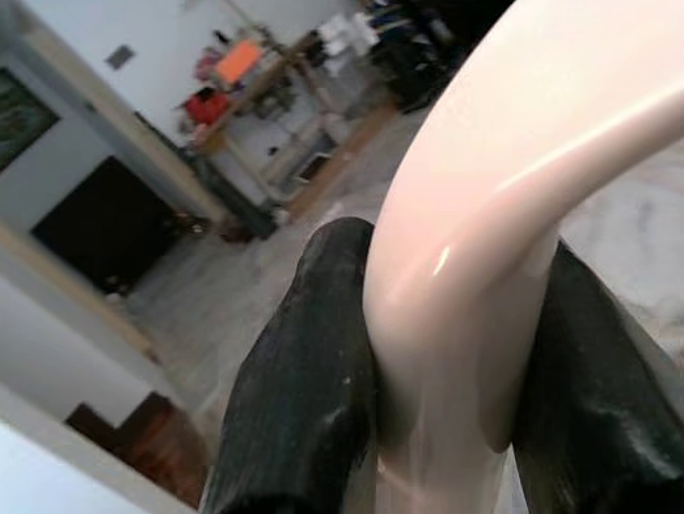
<question>In terms of depth, which comes first from the camera: the spot at pixel 60,502 or the spot at pixel 613,171?</question>
<answer>The spot at pixel 60,502 and the spot at pixel 613,171 differ in depth, and the closer of them is the spot at pixel 613,171.</answer>
<question>What's the range from the camera to the spot at pixel 342,270? Round it.</question>
<answer>The spot at pixel 342,270 sits 0.07 m from the camera.</answer>
<question>What's the distance to the spot at pixel 457,472 from the camera position? Round it.</question>
<answer>The distance from the camera to the spot at pixel 457,472 is 0.08 m.</answer>
<question>The spot at pixel 311,253 is how far from the camera? Round it.</question>
<answer>The spot at pixel 311,253 sits 0.08 m from the camera.</answer>
<question>How far into the scene is the spot at pixel 57,455, counting from the camera? Round it.</question>
<answer>The photo places the spot at pixel 57,455 at a depth of 0.92 m.</answer>
<question>Say how far the spot at pixel 57,455 is from the spot at pixel 342,270. Round it.</question>
<answer>The estimated distance from the spot at pixel 342,270 to the spot at pixel 57,455 is 1.04 m.</answer>
<question>How far are the spot at pixel 60,502 and the spot at pixel 457,472 from each other? Round it.</question>
<answer>The spot at pixel 60,502 and the spot at pixel 457,472 are 1.07 m apart.</answer>
<question>I want to know how far the spot at pixel 49,475 is from the camera. Round it.</question>
<answer>From the lens, the spot at pixel 49,475 is about 0.91 m away.</answer>
